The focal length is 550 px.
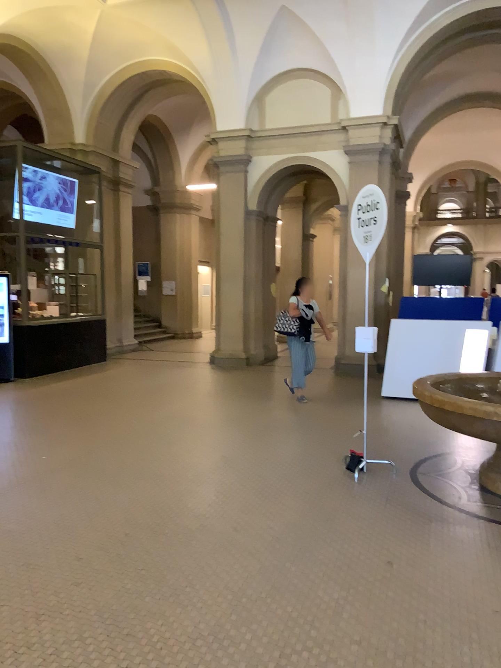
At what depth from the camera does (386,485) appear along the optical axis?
434 cm

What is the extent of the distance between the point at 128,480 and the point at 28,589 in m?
1.59

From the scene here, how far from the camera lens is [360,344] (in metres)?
4.63

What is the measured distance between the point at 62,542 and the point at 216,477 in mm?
1444

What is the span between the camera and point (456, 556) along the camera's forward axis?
10.8 feet

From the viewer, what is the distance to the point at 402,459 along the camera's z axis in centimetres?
486

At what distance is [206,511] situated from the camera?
387 centimetres

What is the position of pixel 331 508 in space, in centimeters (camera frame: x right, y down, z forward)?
(58, 129, 392)

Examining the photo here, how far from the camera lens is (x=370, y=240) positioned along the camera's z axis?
4.65 m

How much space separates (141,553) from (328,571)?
1.10m

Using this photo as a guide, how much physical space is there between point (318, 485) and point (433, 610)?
1678mm

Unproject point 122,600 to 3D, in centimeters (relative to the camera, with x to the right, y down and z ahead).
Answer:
(-64, 138, 279)

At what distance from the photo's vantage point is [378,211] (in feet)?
15.1

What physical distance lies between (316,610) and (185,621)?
2.09 ft

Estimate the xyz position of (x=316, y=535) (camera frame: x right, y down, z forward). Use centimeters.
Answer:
(42, 132, 352)

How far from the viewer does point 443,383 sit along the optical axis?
14.3 feet

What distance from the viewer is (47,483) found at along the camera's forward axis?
171 inches
